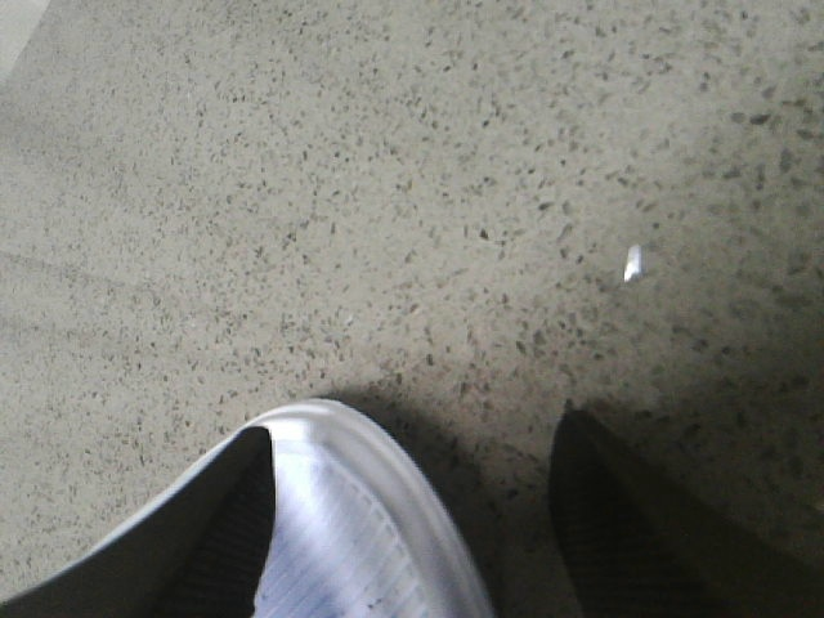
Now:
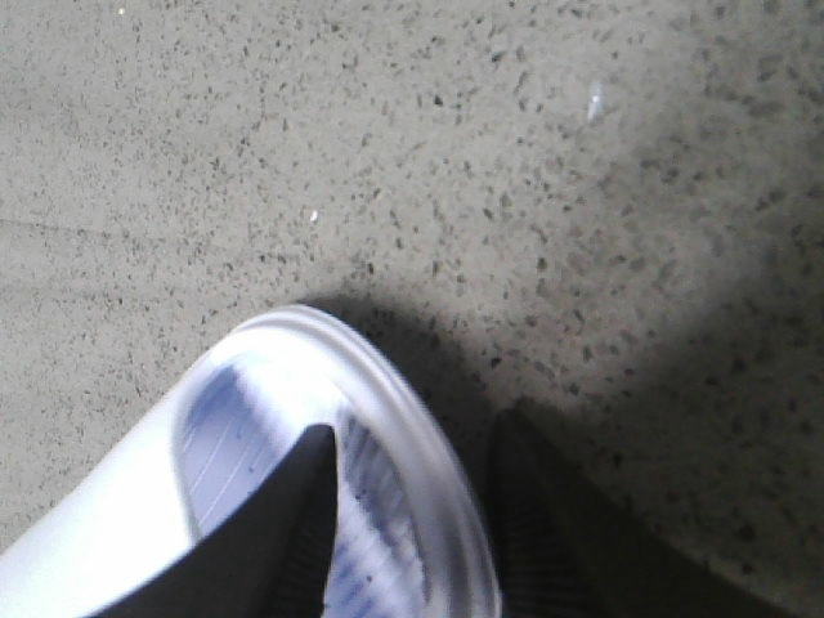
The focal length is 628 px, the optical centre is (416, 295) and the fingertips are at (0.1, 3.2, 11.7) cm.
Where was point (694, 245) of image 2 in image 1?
[717, 414]
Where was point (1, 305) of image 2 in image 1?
[14, 349]
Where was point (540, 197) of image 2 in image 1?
[572, 341]
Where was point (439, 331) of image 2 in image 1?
[460, 452]
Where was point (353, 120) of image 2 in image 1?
[400, 236]
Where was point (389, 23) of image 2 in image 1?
[446, 157]
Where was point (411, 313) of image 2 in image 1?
[433, 429]
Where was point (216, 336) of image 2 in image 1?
[233, 418]
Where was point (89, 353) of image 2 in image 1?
[97, 412]
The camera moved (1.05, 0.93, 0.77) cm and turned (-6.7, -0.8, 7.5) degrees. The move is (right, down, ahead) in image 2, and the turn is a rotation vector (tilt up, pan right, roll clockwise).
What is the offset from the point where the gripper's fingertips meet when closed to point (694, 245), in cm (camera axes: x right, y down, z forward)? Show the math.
In image 1: (717, 414)
Lens distortion: small
Without the rotation = (717, 414) rotated by (6.7, 0.8, -7.5) degrees = (732, 300)
Disparity in y = 300 - 245 = 55 px
Pixels from centre = 300 - 295 = 5 px
Depth = (focal length * move down - pixels from centre * move ahead) / disparity = (628 * 0.93 - 5 * 0.77) / 55 = (584.04 - 3.85) / 55 = 580.19 / 55 = 10.5 cm
Right of the camera = (x - centre x) * depth / focal length = (694 - 416) * 10.5 / 628 = 4.6 cm
Down from the camera = (y - centre y) * depth / focal length = (245 - 295) * 10.5 / 628 = -0.8 cm
From the fingertips = (right, down, depth) - fingertips = (4.6, -0.8, 10.5) - (0.1, 3.2, 11.7) = (4.5, -4.0, -1.2) cm
Between the fingers? no
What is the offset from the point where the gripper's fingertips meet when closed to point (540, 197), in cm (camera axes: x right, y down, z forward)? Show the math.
In image 1: (572, 341)
Lens distortion: small
Without the rotation = (572, 341) rotated by (6.7, 0.8, -7.5) degrees = (581, 246)
Disparity in y = 246 - 197 = 49 px
Pixels from centre = 246 - 295 = -49 px
Depth = (focal length * move down - pixels from centre * move ahead) / disparity = (628 * 0.93 - (-49) * 0.77) / 49 = (584.04 - (-37.73)) / 49 = 621.77 / 49 = 12.7 cm
Right of the camera = (x - centre x) * depth / focal length = (540 - 416) * 12.7 / 628 = 2.5 cm
Down from the camera = (y - centre y) * depth / focal length = (197 - 295) * 12.7 / 628 = -2.0 cm
From the fingertips = (right, down, depth) - fingertips = (2.5, -2.0, 12.7) - (0.1, 3.2, 11.7) = (2.4, -5.2, 1.0) cm
Between the fingers? no
